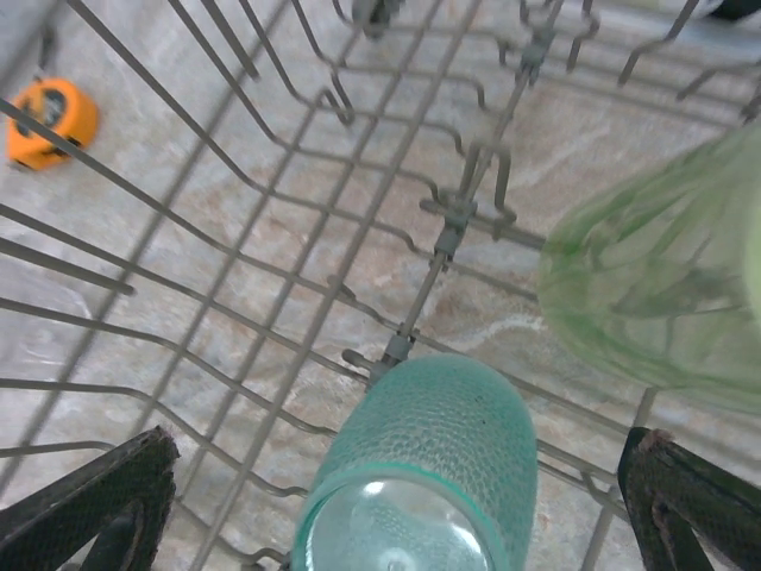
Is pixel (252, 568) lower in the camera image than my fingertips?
Yes.
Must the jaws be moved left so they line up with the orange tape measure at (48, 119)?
yes
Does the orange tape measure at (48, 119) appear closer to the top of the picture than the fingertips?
Yes.
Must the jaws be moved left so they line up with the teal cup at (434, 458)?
no
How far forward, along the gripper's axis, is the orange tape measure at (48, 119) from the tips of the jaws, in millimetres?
269 mm forward.
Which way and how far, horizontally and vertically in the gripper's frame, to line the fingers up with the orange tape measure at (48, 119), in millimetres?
243 mm left / 37 mm up.
